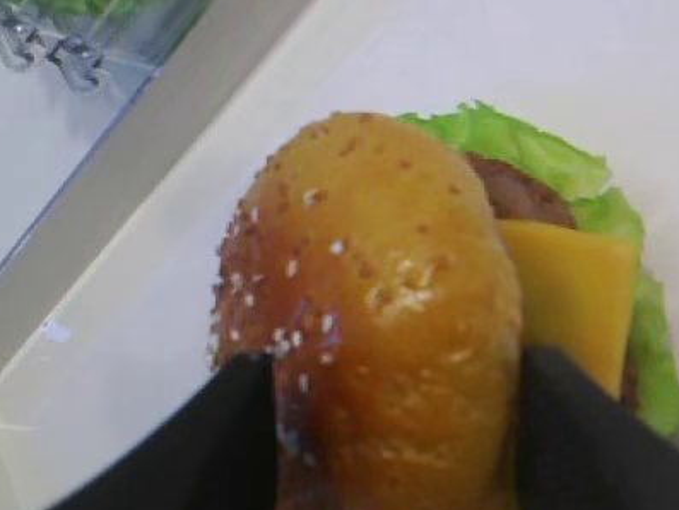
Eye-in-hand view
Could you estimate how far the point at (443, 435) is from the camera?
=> 10.7 centimetres
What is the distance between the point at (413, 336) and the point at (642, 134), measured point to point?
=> 12.3 centimetres
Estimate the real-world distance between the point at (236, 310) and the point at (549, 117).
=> 11.5 centimetres
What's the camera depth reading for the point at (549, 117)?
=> 21.9 centimetres
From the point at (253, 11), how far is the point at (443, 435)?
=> 19.7 centimetres
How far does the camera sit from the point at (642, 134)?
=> 20.3 centimetres
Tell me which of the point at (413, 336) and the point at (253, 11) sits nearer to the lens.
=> The point at (413, 336)
